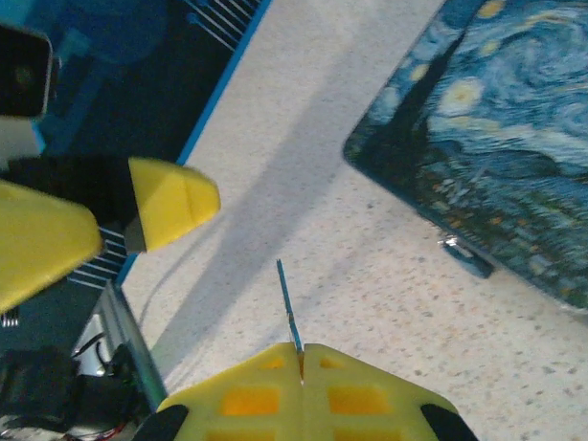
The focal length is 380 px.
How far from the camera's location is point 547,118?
0.16m

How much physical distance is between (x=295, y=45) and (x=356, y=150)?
0.37 meters

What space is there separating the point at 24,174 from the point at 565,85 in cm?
25.0

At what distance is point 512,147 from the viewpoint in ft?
0.54

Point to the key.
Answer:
(288, 312)

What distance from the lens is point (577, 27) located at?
6.39 inches

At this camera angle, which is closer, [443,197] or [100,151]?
[443,197]

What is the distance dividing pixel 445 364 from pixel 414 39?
29.4 centimetres

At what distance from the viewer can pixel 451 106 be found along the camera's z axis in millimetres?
197

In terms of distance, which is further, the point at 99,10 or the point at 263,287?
the point at 99,10

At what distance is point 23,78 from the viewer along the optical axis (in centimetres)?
17.8

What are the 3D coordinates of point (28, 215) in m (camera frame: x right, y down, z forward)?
(-0.082, -0.001, 0.115)

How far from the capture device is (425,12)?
0.36 m

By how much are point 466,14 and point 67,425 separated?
52.6 centimetres

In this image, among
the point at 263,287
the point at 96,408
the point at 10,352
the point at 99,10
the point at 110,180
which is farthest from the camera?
the point at 99,10

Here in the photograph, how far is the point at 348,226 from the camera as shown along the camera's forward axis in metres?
0.32

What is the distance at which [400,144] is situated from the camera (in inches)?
8.37

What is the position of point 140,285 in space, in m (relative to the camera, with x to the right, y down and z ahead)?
(-0.252, 0.107, 0.612)
